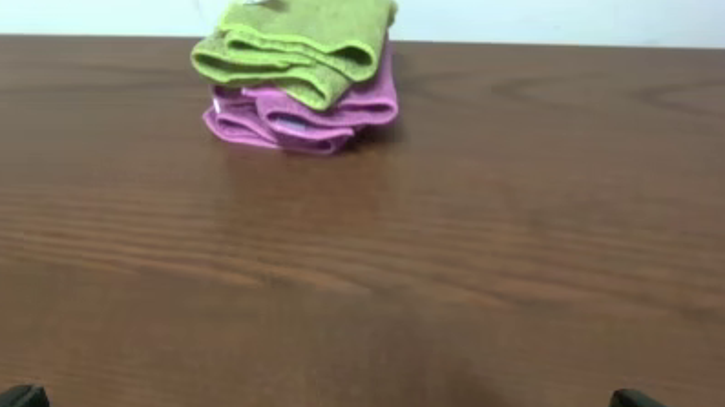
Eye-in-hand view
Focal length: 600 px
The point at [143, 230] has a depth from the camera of 369 millimeters.
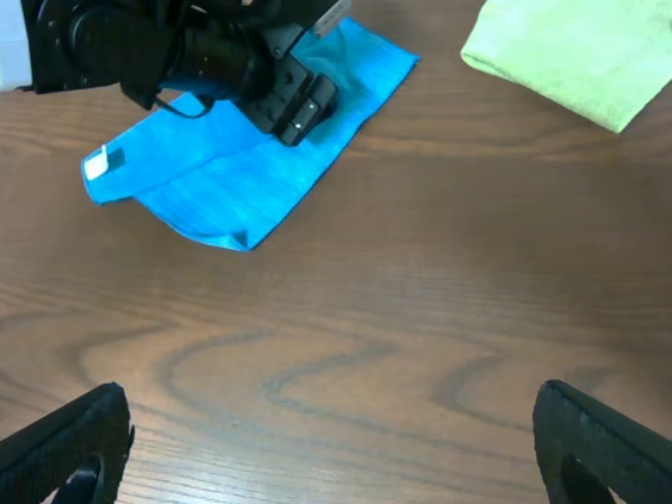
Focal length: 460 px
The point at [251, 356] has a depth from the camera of 383 millimeters.
